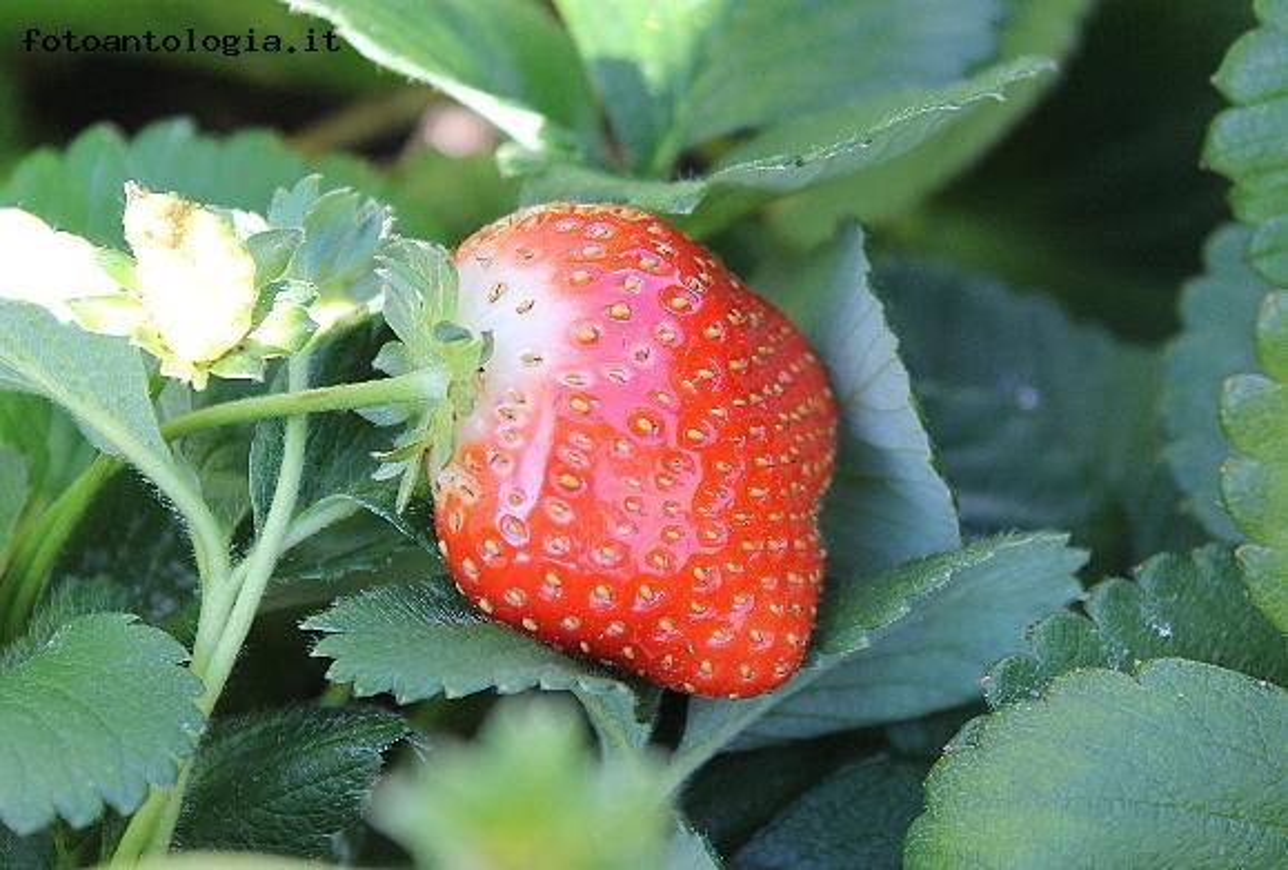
teleop here, will the ripe red strawberry at (639, 455) fit between the pads at 2 cm open? Return a boolean.

False

